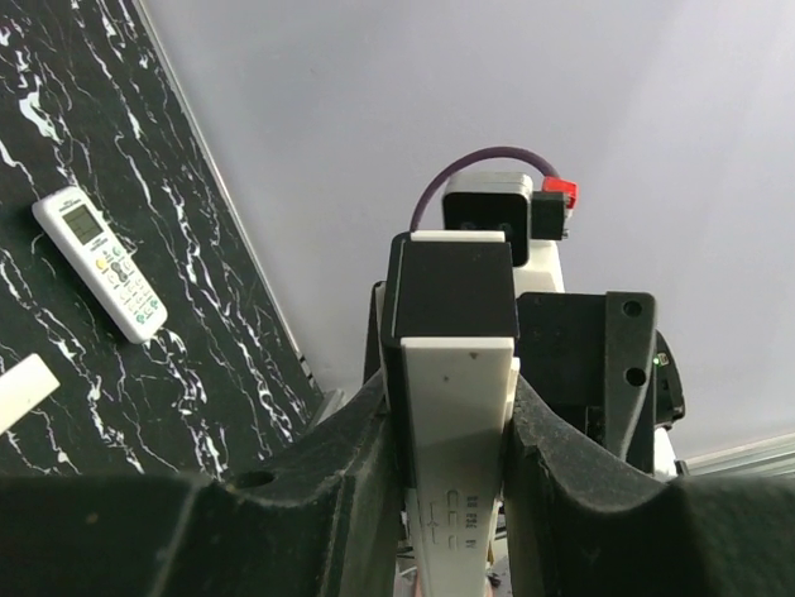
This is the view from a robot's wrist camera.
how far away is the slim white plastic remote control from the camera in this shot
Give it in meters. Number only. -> 0.414
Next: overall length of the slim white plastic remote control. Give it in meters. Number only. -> 0.130
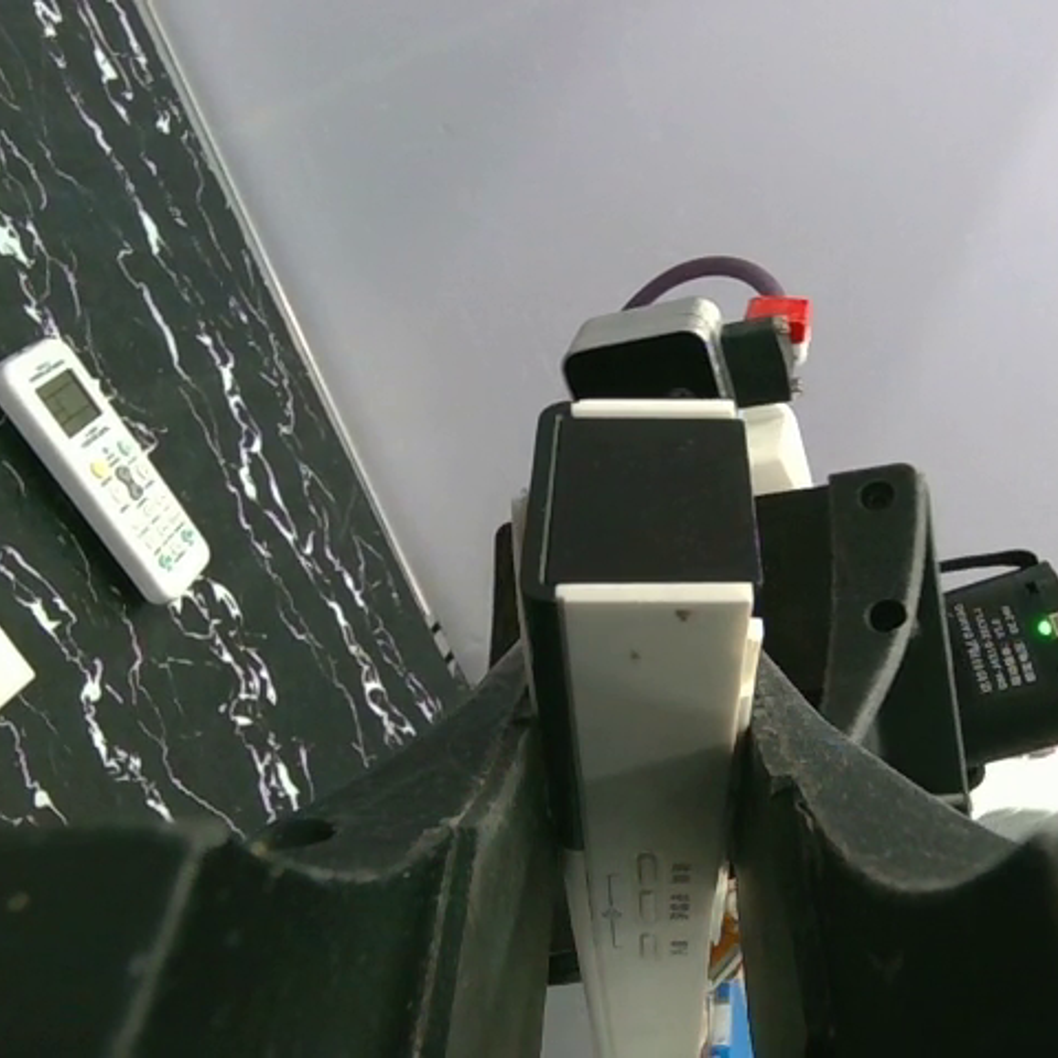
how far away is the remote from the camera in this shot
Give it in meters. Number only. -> 0.427
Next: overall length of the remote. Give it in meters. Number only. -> 0.131
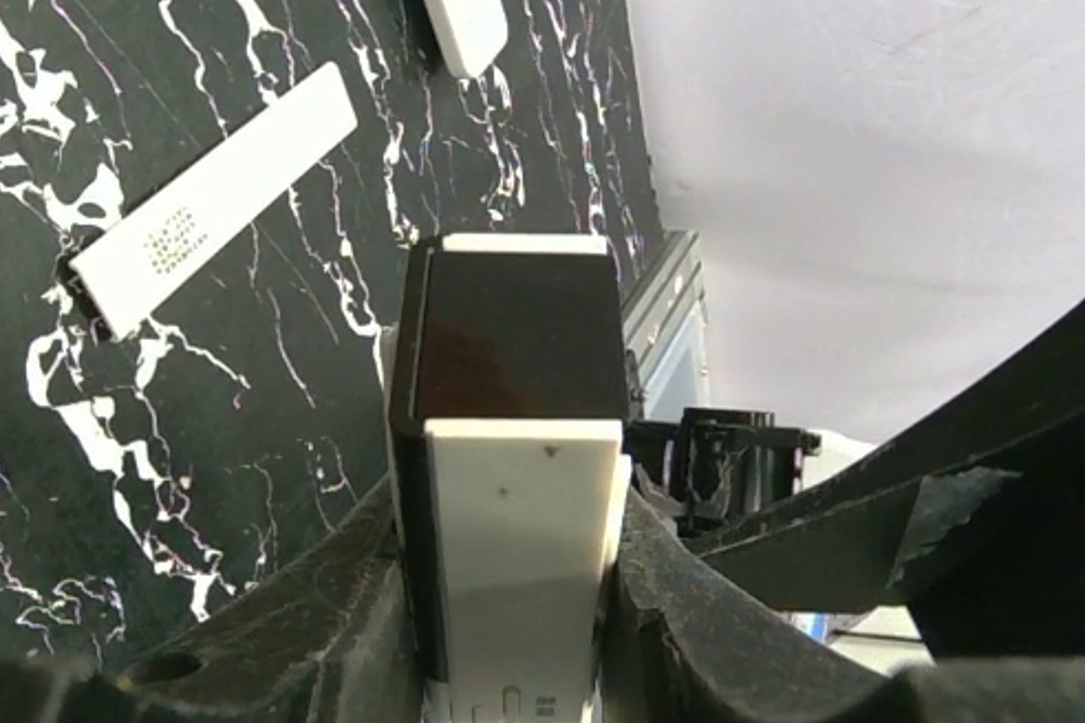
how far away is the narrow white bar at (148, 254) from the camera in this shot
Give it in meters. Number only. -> 0.301
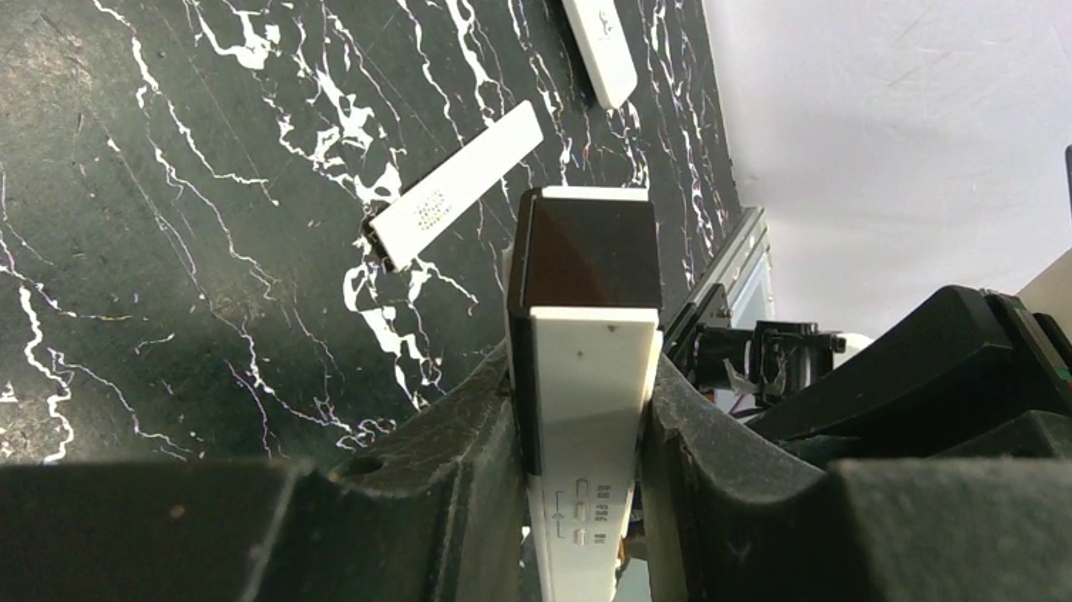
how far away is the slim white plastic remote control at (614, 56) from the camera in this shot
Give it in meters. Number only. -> 0.454
